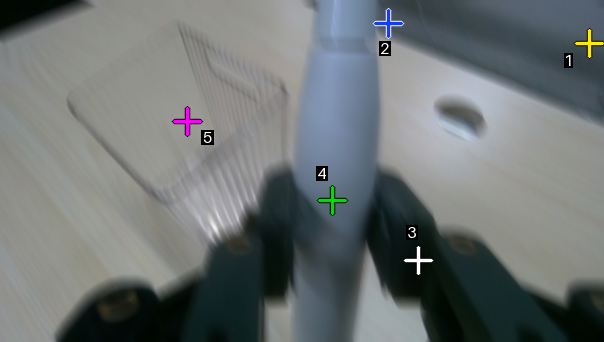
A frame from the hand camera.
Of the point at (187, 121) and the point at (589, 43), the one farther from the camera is the point at (589, 43).
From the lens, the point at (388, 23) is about 165.9 cm away.
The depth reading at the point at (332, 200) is 8.5 cm.
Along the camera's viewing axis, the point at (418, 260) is 7.4 cm out.
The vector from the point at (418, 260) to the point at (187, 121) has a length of 23.4 cm.
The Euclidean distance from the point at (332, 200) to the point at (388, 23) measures 182.4 cm.
